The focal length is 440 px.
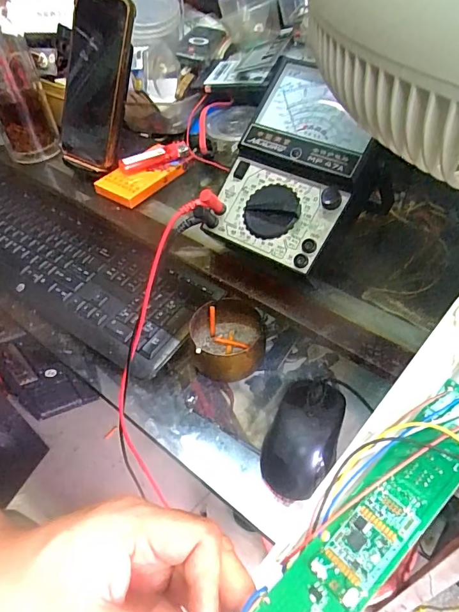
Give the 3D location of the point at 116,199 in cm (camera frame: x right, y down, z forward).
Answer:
(-12.2, -11.5, 47.2)

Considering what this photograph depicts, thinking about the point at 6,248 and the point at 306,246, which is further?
the point at 6,248

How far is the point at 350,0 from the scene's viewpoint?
0.31 m

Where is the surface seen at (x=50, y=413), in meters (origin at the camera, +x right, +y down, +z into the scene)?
(-0.488, 0.292, 1.195)

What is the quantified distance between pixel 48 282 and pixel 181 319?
19.3 centimetres

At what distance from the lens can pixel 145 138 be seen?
54.9 cm

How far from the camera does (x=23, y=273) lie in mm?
566

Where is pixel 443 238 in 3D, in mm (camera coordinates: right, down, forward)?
(233, -73, 477)

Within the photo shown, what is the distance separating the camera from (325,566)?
0.686 ft

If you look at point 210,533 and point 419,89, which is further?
point 210,533

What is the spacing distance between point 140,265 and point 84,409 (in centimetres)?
80.1

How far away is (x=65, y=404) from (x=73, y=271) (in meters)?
0.75

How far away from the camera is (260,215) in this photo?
1.162ft

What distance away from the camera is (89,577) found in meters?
0.20

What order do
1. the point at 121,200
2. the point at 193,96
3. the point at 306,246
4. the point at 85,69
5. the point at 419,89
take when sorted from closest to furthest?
1. the point at 419,89
2. the point at 306,246
3. the point at 121,200
4. the point at 193,96
5. the point at 85,69

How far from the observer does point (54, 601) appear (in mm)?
196

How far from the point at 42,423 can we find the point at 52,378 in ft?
0.59

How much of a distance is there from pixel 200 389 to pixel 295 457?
0.13 meters

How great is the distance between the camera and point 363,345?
32.9cm

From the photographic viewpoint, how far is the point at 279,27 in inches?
22.54

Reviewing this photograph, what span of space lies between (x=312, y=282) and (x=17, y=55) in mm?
462

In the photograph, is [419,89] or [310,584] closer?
[419,89]

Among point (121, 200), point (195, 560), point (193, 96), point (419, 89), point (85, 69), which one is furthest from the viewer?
point (85, 69)
